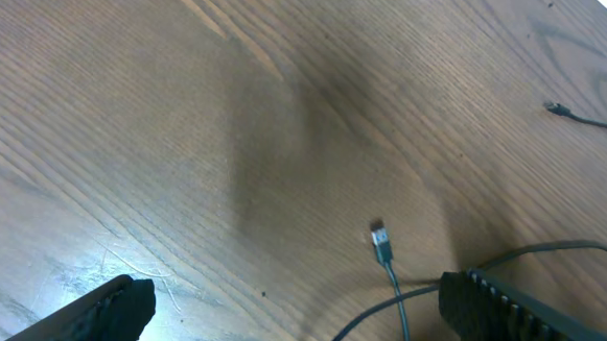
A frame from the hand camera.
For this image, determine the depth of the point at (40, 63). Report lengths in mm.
Maybe 247 mm.
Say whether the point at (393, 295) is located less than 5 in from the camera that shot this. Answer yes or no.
No
